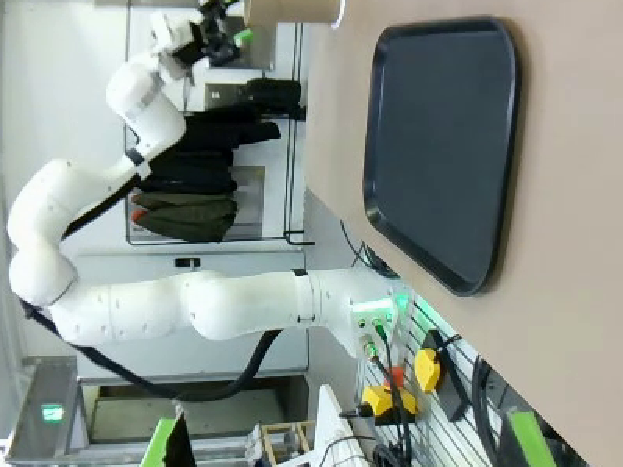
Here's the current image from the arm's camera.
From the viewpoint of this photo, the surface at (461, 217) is 0.54 m away.
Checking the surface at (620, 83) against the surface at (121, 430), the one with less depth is the surface at (620, 83).
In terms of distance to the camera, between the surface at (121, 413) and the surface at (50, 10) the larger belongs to the surface at (121, 413).
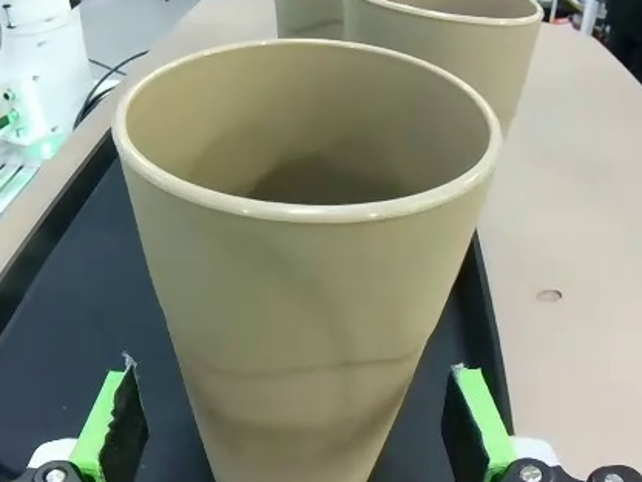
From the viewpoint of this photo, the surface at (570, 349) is 0.28 m away.
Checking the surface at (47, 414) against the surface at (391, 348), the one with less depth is the surface at (391, 348).
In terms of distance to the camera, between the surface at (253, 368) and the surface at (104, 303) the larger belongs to the surface at (104, 303).
